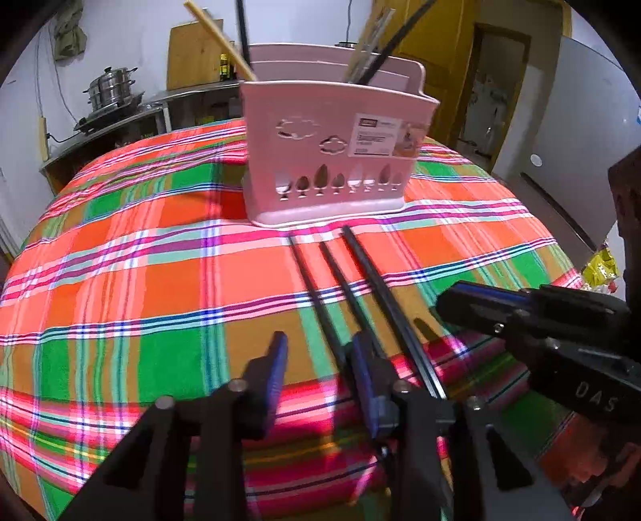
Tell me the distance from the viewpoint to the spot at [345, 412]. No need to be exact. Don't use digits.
Eleven centimetres

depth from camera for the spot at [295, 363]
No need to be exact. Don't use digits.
Twelve centimetres

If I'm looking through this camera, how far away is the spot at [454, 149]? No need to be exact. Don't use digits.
Two hundred sixty-seven centimetres

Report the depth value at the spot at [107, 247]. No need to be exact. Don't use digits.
Fifteen centimetres

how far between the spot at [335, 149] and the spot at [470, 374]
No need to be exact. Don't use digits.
Seventeen centimetres

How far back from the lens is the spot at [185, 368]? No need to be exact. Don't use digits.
Eleven centimetres

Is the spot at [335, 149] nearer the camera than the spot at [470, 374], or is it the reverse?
The spot at [470, 374]

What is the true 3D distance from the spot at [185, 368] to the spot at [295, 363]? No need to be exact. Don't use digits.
Six centimetres

